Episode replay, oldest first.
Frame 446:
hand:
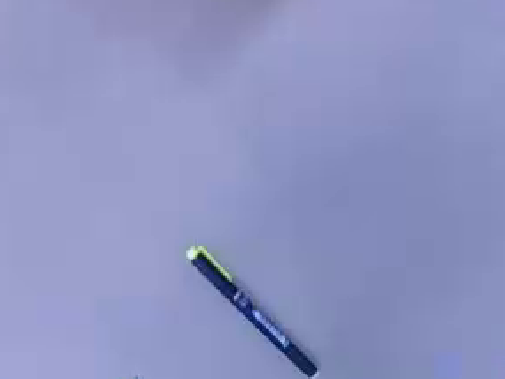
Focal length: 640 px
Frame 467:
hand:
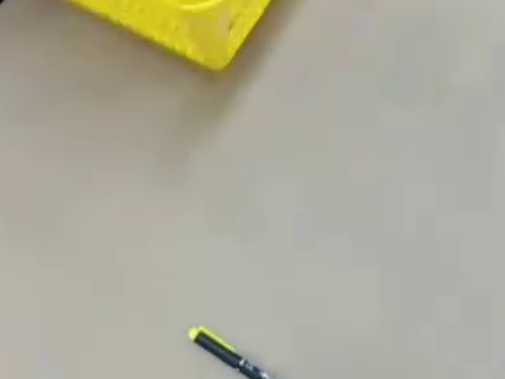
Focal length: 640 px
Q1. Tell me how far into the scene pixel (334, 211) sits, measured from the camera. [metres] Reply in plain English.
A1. Roughly 0.531 m from the viewpoint.

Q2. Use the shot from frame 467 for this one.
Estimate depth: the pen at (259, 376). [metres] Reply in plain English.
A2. Close to 0.493 m.

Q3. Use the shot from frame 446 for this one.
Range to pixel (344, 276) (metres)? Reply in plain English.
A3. 0.453 m, roughly.

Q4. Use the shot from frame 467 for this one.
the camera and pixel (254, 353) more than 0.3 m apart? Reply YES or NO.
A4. YES

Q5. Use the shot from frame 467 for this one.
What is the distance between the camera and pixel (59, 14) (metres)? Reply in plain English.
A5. Estimated at 0.593 m.

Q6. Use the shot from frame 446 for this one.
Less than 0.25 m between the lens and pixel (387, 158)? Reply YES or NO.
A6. NO

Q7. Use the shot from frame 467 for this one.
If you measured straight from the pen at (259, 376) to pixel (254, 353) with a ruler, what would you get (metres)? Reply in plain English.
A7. My estimate is 0.021 m.

